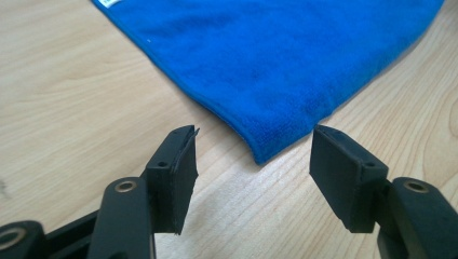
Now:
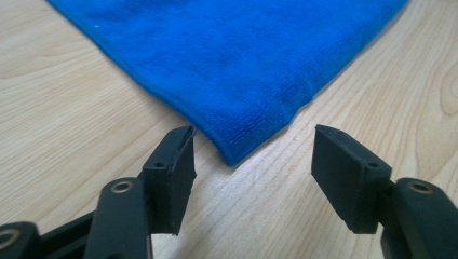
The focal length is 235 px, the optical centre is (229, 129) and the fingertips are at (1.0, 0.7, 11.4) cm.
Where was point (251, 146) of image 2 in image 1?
[277, 148]
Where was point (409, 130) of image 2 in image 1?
[418, 147]
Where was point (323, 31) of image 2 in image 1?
[344, 55]
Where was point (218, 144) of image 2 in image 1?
[251, 143]
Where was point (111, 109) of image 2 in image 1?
[159, 110]
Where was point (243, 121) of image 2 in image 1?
[273, 126]
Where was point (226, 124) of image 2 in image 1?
[259, 128]
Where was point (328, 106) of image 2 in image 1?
[345, 121]
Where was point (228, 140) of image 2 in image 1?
[260, 141]
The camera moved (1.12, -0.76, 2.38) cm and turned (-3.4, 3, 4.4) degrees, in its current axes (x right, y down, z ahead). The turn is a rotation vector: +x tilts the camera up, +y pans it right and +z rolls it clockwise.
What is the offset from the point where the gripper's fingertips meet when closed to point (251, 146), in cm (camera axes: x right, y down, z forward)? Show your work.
In image 1: (277, 148)
Lens distortion: small
With the camera's turn undone = (277, 148) rotated by (3.4, -3, -4.4) degrees = (265, 131)
Disparity in y = 131 − 146 = -15 px
Pixels from centre = 131 − 129 = 2 px
Depth = (focal length × move down − pixels from centre × move ahead) / disparity = (235 × (-0.76) − 2 × 2.38) / (-15) = (-178.6 − 4.76) / (-15) = -183.36 / (-15) = 12.2 cm
Right of the camera = (x − centre x) × depth / focal length = (251 − 229) × 12.2 / 235 = 1.1 cm
Down from the camera = (y − centre y) × depth / focal length = (146 − 129) × 12.2 / 235 = 0.9 cm
Offset = (right, down, depth) − fingertips = (1.1, 0.9, 12.2) − (1.0, 0.7, 11.4) = (0.1, 0.2, 0.8) cm
Would closing now pinch that exact spot? maybe
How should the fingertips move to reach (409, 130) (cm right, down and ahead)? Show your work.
In image 1: (418, 147)
Lens distortion: small, but the parallax is too slight for a reliable depth
Depth by eye ≈ 14.1 cm
Right of the camera ≈ 11.0 cm
Down from the camera ≈ 0.0 cm
Offset = (right, down, depth) − fingertips = (11.0, 0.0, 14.1) − (1.0, 0.7, 11.4) = (10.0, -0.7, 2.7) cm
Would closing now pinch that exact spot? no
